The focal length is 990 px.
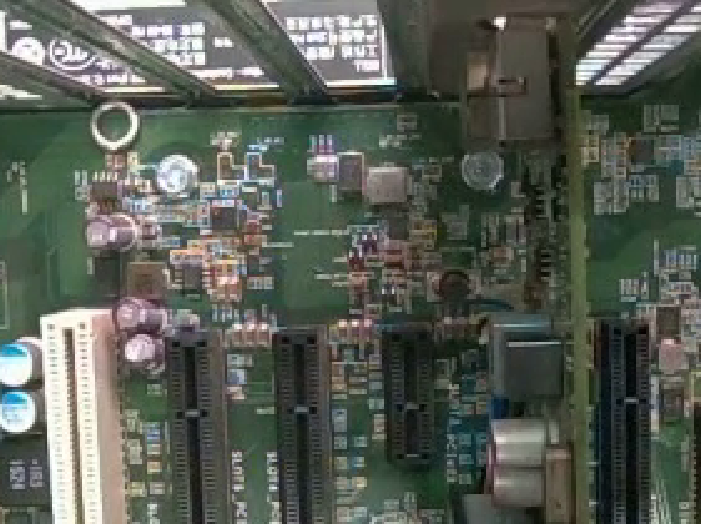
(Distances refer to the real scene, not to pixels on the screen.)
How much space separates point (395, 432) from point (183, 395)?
0.041m

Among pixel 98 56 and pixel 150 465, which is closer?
pixel 98 56

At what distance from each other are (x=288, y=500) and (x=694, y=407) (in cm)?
8.2

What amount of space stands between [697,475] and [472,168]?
74 millimetres

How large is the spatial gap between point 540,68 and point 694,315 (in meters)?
0.083

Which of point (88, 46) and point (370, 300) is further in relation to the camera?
point (370, 300)

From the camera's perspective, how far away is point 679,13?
11.1 centimetres

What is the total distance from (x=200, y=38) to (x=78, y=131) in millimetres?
30

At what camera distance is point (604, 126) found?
18.6cm

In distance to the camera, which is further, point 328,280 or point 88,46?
point 328,280

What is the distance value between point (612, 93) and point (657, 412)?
0.062 meters

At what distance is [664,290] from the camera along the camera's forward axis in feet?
0.610

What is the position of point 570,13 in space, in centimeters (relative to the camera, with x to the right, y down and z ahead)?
(2.6, -2.9, 11.4)

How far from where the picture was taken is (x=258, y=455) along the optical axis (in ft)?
0.633

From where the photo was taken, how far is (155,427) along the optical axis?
194 millimetres

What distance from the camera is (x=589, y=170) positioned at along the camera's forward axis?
0.612ft

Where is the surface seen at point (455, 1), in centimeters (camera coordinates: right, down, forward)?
(1.2, -2.9, 11.0)

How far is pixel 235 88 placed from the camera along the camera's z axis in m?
0.183

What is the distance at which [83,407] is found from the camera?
0.184 metres

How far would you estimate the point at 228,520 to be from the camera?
0.634 feet

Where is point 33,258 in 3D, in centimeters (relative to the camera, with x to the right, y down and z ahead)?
(-6.0, -0.1, 19.5)
